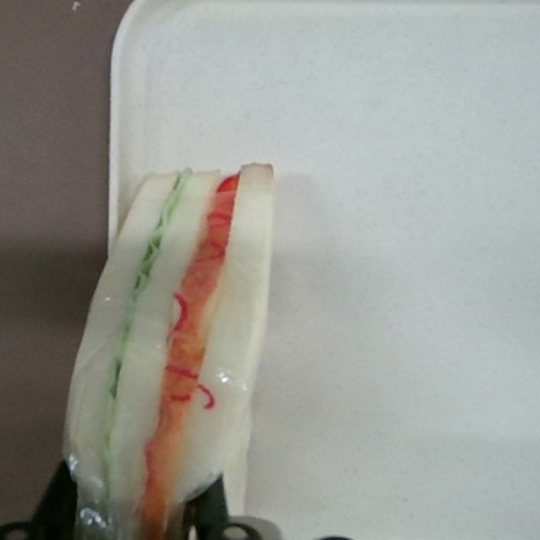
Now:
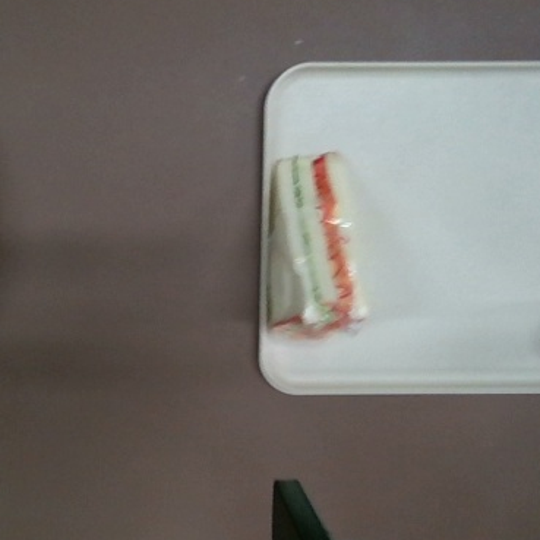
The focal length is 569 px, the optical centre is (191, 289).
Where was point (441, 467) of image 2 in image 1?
out of view
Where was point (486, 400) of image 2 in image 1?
out of view
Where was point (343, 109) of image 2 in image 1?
[286, 65]
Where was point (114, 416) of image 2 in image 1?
out of view
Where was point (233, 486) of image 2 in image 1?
out of view
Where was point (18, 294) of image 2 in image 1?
out of view
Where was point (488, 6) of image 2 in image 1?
out of view
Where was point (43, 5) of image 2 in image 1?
out of view
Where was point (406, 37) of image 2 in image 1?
out of view
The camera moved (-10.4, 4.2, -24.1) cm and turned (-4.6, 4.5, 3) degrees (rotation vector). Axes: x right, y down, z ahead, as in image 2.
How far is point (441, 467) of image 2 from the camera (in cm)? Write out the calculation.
In image 1: out of view, so can't triangulate
Depth by eye: about 50.5 cm
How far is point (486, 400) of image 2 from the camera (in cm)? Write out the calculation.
In image 1: out of view, so can't triangulate
Depth by eye: about 49.1 cm
